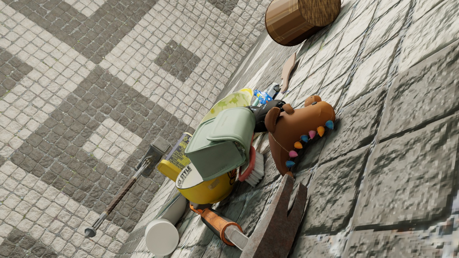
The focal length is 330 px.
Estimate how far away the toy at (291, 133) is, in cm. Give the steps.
Edges: (330, 104), (279, 172)
Real size ≈ 10.3 cm
Apparent size = √((330 - 279)² + (172 - 104)²) = 85 px
Distance = focal length · real size / apparent size = 330 · 10.3 / 85 = 40.0 cm
